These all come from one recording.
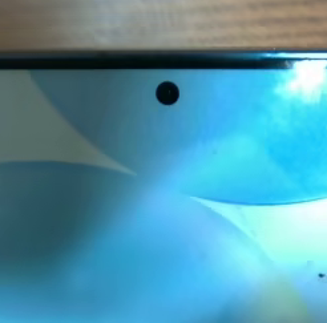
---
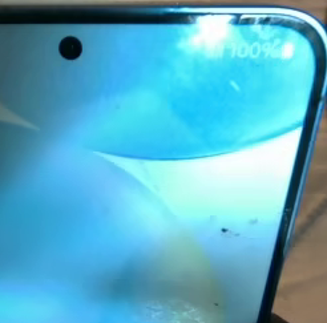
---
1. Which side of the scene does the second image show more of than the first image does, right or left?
Right.
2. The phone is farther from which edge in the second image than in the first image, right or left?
Right.
